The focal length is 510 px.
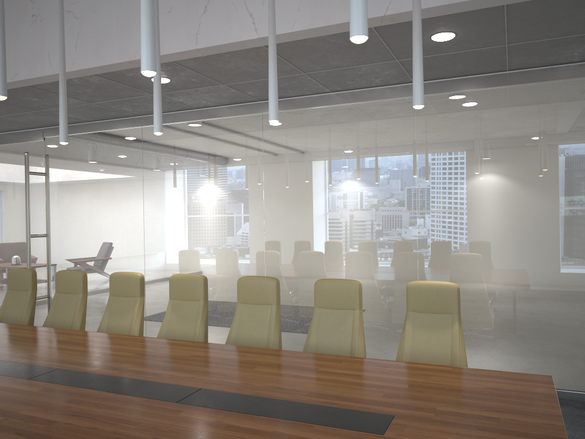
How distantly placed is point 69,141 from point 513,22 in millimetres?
6682

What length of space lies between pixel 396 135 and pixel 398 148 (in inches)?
6.0

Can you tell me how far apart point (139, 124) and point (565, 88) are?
18.3 ft

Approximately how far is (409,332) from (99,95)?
461cm

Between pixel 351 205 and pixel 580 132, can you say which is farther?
pixel 351 205

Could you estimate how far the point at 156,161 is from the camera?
7.42 metres

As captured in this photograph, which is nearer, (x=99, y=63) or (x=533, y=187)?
(x=99, y=63)

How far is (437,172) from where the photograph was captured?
230 inches

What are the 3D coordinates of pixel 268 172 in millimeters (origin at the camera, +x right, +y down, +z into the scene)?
(-313, -615, 6692)

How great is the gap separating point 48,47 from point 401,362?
184 inches

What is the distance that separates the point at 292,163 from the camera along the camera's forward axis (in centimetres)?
656

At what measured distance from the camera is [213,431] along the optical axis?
8.32 feet

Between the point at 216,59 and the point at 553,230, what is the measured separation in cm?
391

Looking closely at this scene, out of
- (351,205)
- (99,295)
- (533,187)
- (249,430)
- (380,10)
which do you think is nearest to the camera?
(249,430)

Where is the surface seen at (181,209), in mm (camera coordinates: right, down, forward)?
(-1582, -143, 7250)

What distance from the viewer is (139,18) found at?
4808mm

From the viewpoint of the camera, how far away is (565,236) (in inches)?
209

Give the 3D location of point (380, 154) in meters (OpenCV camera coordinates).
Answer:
(1.06, -0.79, 6.09)

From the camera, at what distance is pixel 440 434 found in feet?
8.04

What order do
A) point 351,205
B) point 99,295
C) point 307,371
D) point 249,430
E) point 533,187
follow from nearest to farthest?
point 249,430
point 307,371
point 533,187
point 351,205
point 99,295

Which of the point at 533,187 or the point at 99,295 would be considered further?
the point at 99,295

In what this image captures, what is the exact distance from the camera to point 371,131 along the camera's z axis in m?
6.14

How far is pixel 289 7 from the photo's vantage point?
4186mm
